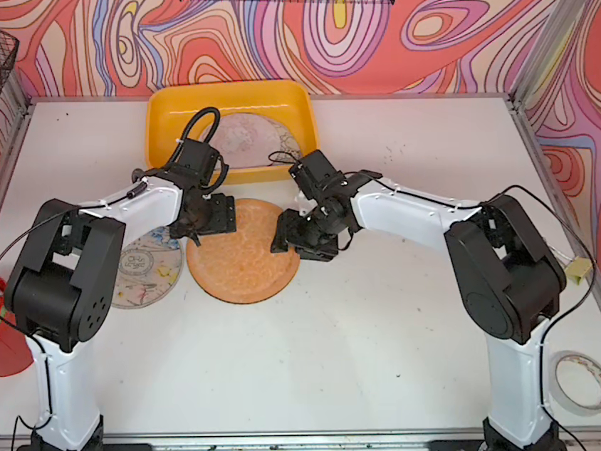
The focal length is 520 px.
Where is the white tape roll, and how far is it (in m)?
(582, 385), 0.823 m
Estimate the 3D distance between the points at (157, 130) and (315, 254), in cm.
47.1
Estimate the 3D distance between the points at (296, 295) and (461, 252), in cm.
44.7
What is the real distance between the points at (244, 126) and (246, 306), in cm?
39.6
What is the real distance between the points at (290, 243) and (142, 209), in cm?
31.4
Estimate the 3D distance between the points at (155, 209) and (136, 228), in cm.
5.2
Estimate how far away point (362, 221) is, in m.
0.710
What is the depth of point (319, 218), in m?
0.824
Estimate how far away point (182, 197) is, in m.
0.721
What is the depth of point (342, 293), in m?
0.930
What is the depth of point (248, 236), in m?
0.985
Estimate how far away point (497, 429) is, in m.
0.656
